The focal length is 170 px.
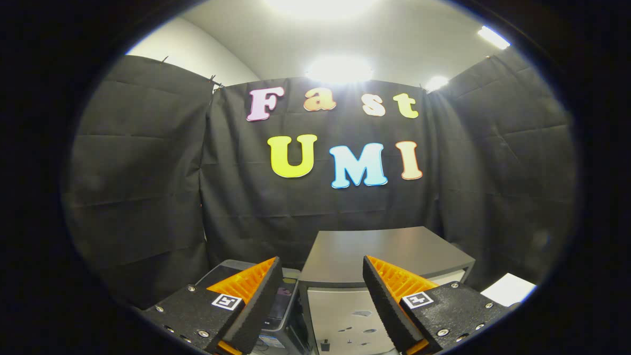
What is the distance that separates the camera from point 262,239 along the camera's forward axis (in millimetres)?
1027

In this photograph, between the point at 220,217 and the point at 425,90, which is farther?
the point at 425,90

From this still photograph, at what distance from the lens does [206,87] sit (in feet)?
3.325

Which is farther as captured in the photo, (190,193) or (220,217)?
(220,217)

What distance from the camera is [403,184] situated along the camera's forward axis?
1023 mm

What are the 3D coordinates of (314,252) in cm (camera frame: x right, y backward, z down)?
(-0.5, -38.6, 20.8)

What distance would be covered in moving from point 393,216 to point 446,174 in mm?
490

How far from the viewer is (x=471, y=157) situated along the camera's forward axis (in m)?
0.731

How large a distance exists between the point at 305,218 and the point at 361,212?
1.176 feet

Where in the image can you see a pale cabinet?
[347,321]

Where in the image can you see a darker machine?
(283, 318)

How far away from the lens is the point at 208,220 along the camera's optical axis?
0.919 metres

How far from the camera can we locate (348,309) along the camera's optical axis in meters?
0.263

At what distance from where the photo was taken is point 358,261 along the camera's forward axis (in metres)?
0.327

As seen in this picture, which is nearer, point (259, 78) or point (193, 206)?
point (193, 206)

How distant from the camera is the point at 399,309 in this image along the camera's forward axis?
0.057 meters

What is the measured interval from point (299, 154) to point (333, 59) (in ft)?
7.174

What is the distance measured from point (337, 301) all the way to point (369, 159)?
962 mm

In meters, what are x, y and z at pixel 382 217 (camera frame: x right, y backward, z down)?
(0.426, -1.021, 0.290)
